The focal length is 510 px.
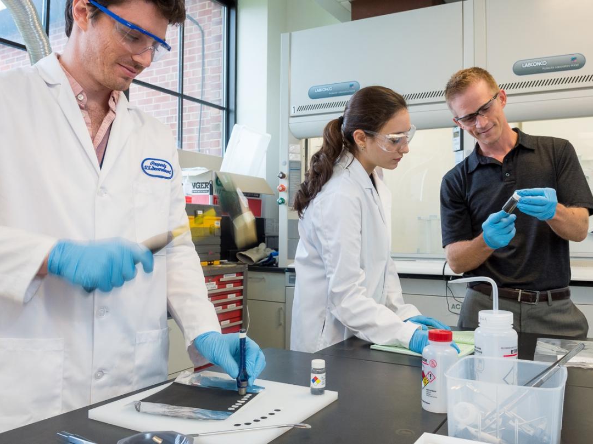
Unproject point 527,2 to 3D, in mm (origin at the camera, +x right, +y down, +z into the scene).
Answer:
(1307, -1245, 2817)

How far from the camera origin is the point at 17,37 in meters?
3.20

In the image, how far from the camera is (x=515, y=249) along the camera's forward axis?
175 cm

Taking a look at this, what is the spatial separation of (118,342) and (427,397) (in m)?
0.66

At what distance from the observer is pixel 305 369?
3.85 ft

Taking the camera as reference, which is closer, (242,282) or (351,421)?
(351,421)

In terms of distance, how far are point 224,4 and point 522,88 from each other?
9.56 ft

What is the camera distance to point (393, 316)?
1423mm

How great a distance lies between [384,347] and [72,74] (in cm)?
106

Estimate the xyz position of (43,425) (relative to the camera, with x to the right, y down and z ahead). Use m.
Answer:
(-0.41, 0.33, 0.85)

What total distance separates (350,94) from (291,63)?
0.54 metres

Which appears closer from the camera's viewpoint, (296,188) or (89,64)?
(89,64)

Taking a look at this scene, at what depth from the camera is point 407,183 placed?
3.60 m

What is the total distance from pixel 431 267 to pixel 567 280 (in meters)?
1.32

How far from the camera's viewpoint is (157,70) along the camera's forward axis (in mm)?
4246

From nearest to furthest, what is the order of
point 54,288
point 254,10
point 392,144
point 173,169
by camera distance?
point 54,288 < point 173,169 < point 392,144 < point 254,10

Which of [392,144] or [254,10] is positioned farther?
[254,10]

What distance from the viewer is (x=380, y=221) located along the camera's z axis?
1.74m

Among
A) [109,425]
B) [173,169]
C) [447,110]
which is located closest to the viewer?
[109,425]

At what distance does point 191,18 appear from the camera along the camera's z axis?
4.51 meters

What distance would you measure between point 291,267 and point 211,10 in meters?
2.61

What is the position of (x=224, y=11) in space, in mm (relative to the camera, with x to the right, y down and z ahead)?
(-648, -1915, 4674)

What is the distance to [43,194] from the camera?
109cm
